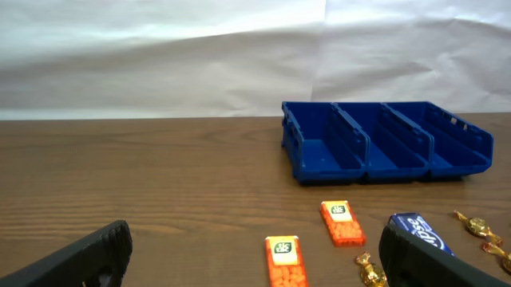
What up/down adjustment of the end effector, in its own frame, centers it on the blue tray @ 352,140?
Down 10.2 cm
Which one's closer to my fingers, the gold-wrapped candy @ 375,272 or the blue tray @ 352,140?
The gold-wrapped candy
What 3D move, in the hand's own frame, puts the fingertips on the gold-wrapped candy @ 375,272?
Right 12.3 cm, down 16.4 cm, forward 11.7 cm
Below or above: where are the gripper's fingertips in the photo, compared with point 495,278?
Above
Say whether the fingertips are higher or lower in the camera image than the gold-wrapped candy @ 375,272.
Higher
